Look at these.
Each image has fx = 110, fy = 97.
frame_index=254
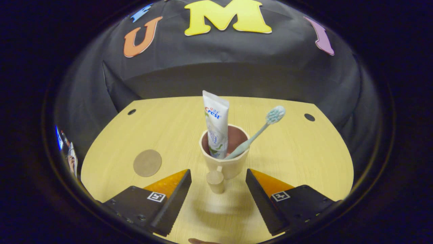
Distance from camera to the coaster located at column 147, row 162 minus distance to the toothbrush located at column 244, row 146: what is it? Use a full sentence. The coaster located at column 147, row 162 sits deeper in the scene than the toothbrush located at column 244, row 146, by 0.093 m.
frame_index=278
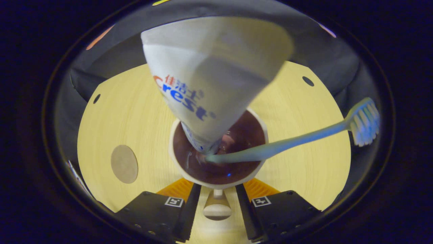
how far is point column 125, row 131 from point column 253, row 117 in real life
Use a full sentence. Measured in 3D, the distance from point column 253, row 117 to point column 125, row 131 is 0.257 m.
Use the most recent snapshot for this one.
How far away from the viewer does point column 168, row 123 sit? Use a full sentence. From where the picture was taken, point column 168, row 123 is about 0.188 m away.
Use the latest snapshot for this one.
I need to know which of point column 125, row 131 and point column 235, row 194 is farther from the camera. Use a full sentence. Of point column 125, row 131 and point column 235, row 194, the one farther from the camera is point column 125, row 131.
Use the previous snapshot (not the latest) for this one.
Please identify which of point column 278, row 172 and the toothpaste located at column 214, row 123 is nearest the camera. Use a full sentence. For point column 278, row 172 versus the toothpaste located at column 214, row 123, closer to the camera is the toothpaste located at column 214, row 123.
